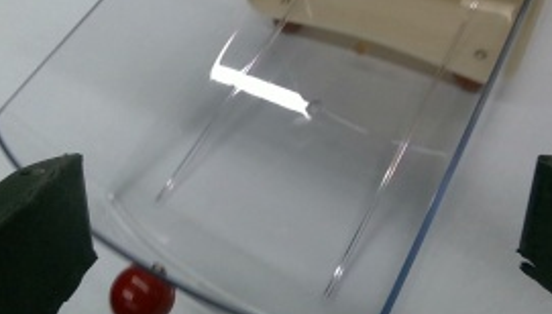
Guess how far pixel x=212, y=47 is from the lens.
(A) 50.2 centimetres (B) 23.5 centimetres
B
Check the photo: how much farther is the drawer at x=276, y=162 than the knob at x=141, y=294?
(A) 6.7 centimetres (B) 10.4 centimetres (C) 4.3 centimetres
A
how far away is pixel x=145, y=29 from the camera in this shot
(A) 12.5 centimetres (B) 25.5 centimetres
B
